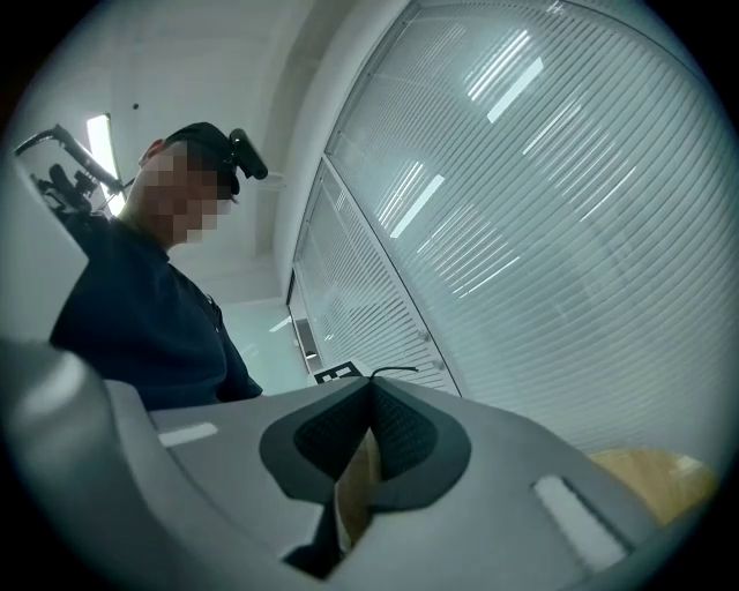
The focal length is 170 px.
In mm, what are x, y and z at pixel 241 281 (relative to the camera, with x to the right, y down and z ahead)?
(-1943, -190, 2272)

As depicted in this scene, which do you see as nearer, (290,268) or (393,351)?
(393,351)

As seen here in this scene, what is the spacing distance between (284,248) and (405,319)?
1905mm

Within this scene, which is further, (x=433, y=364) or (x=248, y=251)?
(x=248, y=251)

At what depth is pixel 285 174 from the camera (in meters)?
1.669

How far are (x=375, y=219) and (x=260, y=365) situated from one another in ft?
7.097

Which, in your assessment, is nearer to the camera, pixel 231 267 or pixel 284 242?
pixel 284 242

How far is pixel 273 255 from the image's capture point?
269.7 cm

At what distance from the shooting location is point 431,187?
17.98 inches

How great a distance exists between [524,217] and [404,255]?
0.367m

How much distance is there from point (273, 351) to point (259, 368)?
276 mm

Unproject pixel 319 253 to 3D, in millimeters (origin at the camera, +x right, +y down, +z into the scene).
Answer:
(-370, -287, 1197)

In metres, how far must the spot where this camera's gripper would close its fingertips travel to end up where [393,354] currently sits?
0.622

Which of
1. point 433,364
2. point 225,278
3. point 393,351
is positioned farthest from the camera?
point 225,278

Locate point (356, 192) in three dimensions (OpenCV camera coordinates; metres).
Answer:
(-0.071, -0.474, 0.747)

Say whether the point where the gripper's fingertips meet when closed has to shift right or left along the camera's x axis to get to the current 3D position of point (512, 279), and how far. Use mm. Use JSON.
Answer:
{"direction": "right", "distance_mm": 325}

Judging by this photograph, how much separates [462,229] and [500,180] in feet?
0.499

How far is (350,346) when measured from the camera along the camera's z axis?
97.9 centimetres

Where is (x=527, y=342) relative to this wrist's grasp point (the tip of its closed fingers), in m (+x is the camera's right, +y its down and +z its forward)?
(0.362, 0.058, 0.206)

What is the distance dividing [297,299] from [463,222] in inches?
83.70

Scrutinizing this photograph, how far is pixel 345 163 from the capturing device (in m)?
0.789

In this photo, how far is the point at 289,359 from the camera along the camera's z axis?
6.713 ft

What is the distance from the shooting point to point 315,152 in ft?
3.245

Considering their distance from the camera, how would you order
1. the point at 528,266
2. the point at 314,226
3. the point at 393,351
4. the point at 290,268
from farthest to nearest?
the point at 290,268 > the point at 314,226 > the point at 393,351 > the point at 528,266

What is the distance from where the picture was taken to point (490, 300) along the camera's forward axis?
38.0cm

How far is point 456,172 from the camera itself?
38.6 cm

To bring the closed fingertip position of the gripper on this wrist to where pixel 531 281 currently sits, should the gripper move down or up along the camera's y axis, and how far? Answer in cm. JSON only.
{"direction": "up", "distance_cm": 8.0}
